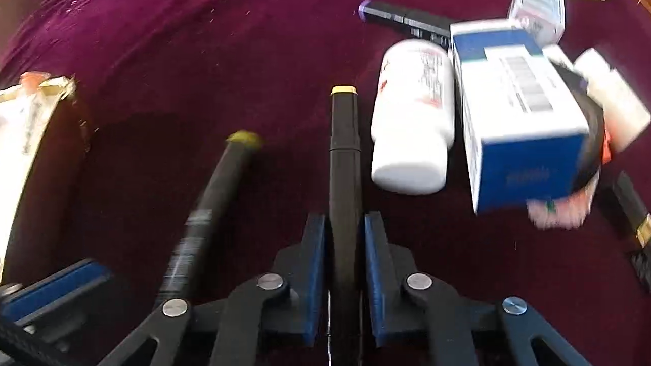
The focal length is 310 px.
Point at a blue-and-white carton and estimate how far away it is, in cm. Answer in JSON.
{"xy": [520, 111], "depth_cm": 8.2}
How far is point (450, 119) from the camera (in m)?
0.121
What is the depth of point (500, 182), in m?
0.090
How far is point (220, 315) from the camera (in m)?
0.067
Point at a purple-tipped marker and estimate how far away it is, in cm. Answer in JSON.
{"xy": [398, 15], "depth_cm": 17.5}
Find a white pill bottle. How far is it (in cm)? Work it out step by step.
Pixel: (411, 121)
Opposite edges: (372, 117), (453, 117)
Size in pixels = 453 - 372 = 81 px
Physical size: about 3.4 cm
Distance = focal length * physical size / size in pixels = 310 * 3.4 / 81 = 13.0 cm
